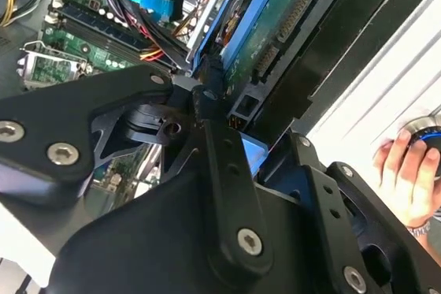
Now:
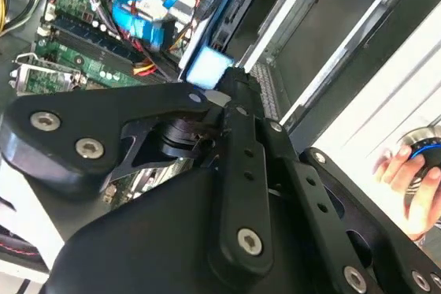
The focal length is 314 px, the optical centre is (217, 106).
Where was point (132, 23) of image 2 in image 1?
out of view
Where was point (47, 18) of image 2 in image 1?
[55, 5]
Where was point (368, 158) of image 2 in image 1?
[369, 148]
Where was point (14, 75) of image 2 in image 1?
[22, 63]
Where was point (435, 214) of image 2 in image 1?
[436, 202]
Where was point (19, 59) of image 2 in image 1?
[26, 47]
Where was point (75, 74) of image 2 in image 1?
[81, 62]
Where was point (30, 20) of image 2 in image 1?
[37, 9]
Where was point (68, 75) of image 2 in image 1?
[75, 63]
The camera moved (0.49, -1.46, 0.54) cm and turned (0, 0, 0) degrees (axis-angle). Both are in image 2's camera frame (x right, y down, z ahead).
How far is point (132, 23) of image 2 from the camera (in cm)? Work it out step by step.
Same point in image 1: out of view, so can't triangulate
Depth by eye ≈ 16.0 cm
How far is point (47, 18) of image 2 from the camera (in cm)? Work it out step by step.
Same point in image 1: (55, 5)
Lens distortion: small
Corrected for the turn = (55, 5) rotated by (0, 0, 0) degrees = (55, 5)
Parallax in y = 5 - 18 = -13 px
Pixels from centre = 5 - 106 = -101 px
Depth = (focal length * move down - pixels from centre * move ahead) / parallax = (314 * (-1.46) - (-101) * 0.54) / (-13) = (-458.44 - (-54.54)) / (-13) = -403.9 / (-13) = 31.1 cm
